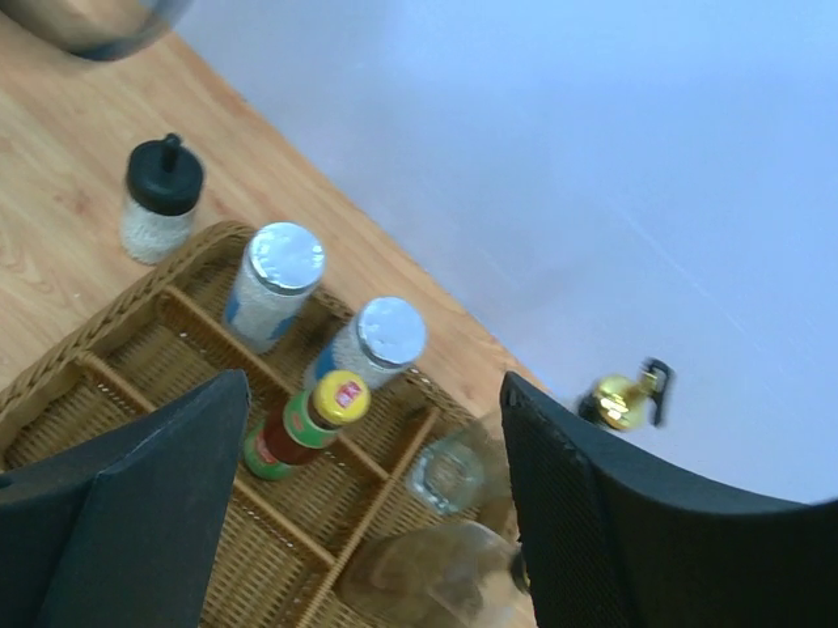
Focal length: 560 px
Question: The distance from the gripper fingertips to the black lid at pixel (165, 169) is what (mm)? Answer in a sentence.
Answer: The gap between the jaw tips and the black lid at pixel (165, 169) is about 381 mm.

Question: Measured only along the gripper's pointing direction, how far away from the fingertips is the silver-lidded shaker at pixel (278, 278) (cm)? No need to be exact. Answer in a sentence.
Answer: Depth-wise, along the approach, the silver-lidded shaker at pixel (278, 278) lies in front of the fingers by 20 cm.

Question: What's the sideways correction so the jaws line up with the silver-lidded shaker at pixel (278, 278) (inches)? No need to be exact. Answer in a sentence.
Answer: I need to move sideways to line up with the silver-lidded shaker at pixel (278, 278), and the move is 3 in to the left.

